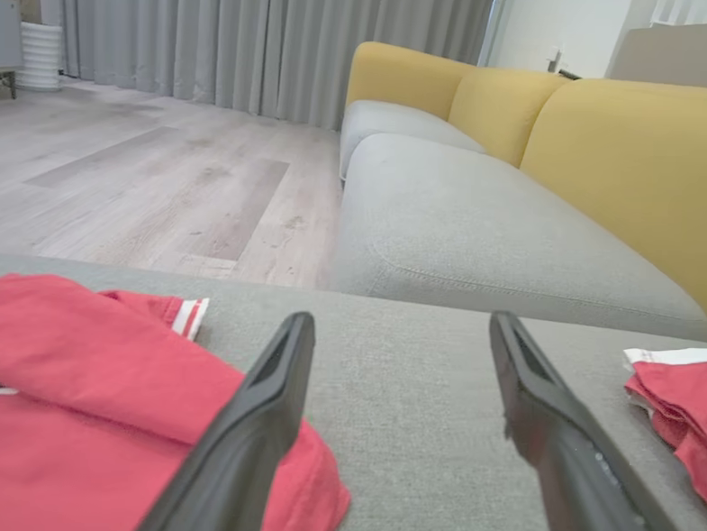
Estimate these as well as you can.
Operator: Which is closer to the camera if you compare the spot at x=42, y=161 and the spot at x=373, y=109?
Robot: the spot at x=42, y=161
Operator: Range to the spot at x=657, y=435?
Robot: 0.25 metres
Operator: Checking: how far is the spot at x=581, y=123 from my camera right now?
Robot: 1.21 metres
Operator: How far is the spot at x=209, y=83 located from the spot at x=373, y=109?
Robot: 1.73 metres
